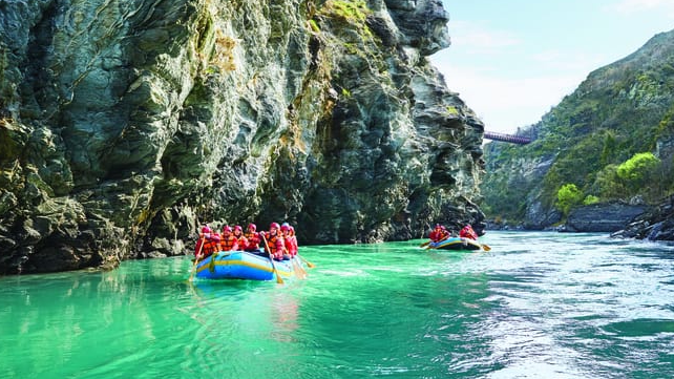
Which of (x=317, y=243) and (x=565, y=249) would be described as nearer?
(x=565, y=249)

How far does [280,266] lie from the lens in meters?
15.9

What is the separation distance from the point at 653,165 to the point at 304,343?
75.0 m

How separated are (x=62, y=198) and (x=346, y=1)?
29607mm

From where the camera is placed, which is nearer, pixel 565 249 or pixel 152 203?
pixel 152 203

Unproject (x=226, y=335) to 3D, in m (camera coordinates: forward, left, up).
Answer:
(8.66, 1.82, -2.40)

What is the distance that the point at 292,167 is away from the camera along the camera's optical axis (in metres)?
31.6

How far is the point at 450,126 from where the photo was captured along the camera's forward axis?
4794cm

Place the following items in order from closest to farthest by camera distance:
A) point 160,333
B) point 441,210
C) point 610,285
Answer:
point 160,333, point 610,285, point 441,210

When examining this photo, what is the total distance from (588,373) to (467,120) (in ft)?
165

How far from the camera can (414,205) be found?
48.7 metres

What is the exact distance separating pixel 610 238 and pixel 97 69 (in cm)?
4244

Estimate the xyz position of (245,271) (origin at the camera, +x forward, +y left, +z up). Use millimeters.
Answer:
(15143, 2652, -2367)

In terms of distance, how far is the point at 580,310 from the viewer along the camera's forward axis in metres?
10.8

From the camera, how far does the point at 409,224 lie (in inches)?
1950

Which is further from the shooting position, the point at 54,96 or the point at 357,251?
the point at 357,251

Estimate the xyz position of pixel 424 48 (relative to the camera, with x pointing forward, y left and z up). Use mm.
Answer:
(49604, -8591, 13767)

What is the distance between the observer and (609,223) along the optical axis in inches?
2481

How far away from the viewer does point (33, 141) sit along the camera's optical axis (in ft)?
47.3

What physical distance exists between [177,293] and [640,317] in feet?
34.1

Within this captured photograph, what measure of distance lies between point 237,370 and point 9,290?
877 centimetres

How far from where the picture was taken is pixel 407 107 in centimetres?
4132

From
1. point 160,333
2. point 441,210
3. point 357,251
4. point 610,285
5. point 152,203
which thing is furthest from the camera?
point 441,210
